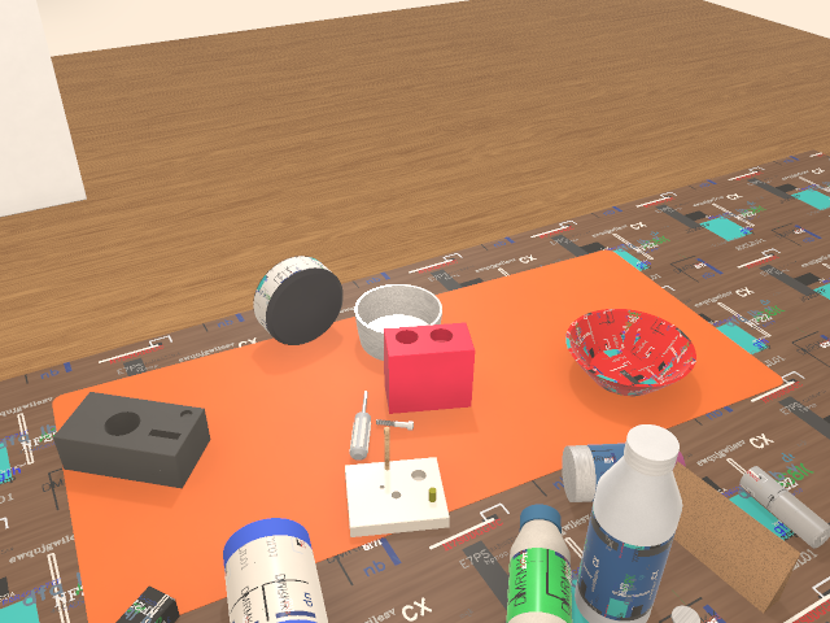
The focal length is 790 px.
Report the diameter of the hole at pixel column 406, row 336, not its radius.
20 millimeters
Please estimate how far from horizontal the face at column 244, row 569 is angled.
33 degrees
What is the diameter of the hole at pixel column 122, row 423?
28 millimeters
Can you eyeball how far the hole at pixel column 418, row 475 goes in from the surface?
8 millimeters
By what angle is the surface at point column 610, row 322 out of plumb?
37 degrees
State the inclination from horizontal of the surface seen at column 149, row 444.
1 degree
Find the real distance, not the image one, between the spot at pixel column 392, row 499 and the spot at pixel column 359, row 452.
56 millimeters
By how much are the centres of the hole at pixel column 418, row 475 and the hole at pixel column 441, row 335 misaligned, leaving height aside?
116 millimeters
